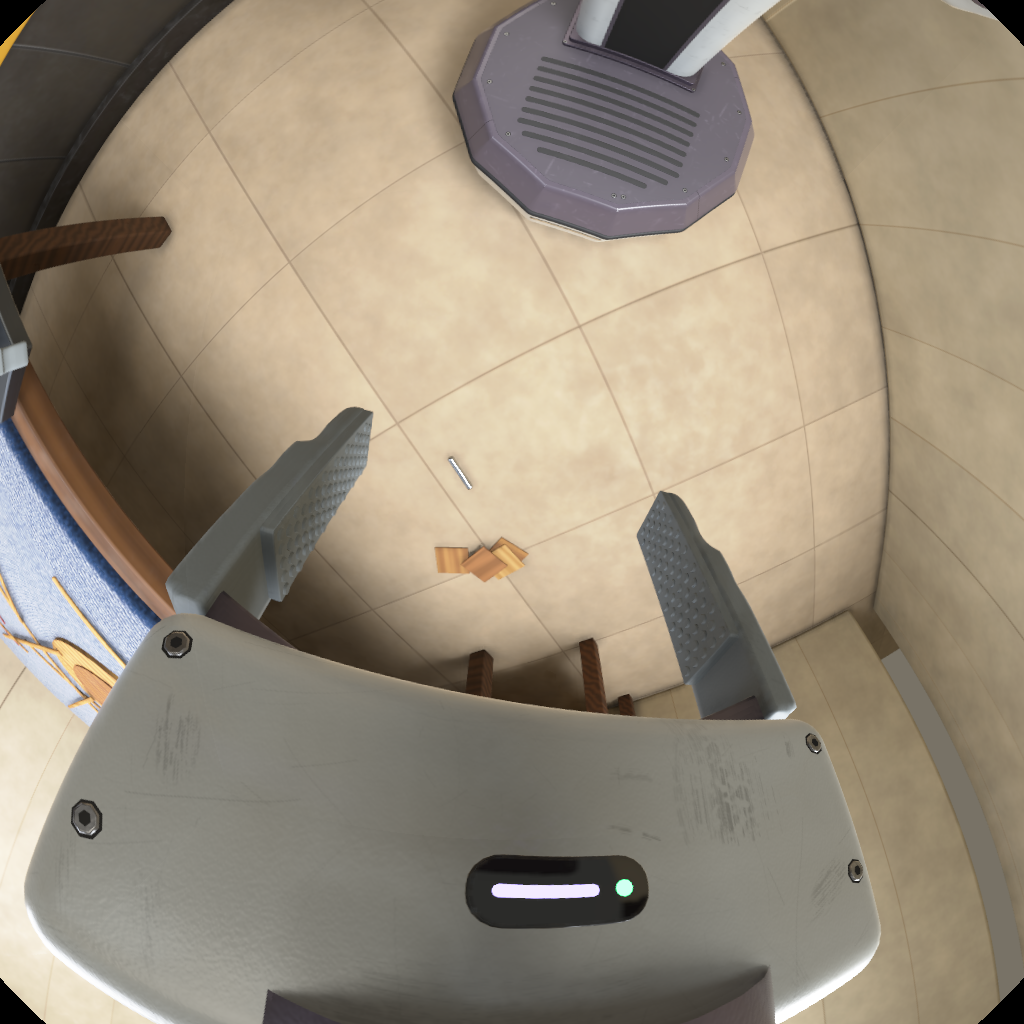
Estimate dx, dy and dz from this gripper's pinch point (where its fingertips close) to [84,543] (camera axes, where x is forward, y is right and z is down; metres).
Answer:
(0.189, -0.553, 0.053)

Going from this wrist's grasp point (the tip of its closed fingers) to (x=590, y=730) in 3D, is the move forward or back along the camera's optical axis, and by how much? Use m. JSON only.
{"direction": "back", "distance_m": 0.099}

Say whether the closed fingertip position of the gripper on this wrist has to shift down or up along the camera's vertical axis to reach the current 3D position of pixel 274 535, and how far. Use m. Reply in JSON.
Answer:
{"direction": "down", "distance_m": 0.017}

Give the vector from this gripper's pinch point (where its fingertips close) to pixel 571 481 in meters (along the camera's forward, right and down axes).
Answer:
(0.942, 0.155, -0.068)

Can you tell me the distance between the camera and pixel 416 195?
702mm

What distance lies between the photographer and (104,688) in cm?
54.5

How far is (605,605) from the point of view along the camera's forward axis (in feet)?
4.40

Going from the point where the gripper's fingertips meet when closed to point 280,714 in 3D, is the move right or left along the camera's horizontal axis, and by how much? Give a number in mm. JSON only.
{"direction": "left", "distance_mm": 26}

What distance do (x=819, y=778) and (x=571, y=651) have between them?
4.990 ft

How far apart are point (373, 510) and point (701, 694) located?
1146 millimetres

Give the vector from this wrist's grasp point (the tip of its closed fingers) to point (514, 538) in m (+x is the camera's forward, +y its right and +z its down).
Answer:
(1.048, 0.006, 0.088)

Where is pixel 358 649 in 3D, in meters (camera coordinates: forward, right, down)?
(1.514, -0.607, 0.544)

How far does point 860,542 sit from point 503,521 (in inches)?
52.92

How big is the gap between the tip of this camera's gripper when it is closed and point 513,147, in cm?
64.2

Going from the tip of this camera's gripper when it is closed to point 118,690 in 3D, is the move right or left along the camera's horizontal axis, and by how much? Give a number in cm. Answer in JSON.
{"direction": "left", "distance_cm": 4.5}

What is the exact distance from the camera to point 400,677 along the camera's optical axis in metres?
1.61

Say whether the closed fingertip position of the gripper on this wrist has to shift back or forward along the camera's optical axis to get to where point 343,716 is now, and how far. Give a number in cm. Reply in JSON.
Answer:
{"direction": "back", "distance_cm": 10.7}

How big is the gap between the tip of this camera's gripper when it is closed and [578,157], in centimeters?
64.3

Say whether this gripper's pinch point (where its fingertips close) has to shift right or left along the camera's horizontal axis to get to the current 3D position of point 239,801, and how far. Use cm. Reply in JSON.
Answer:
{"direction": "left", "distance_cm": 2.7}

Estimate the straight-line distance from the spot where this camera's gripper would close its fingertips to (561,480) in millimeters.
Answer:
952
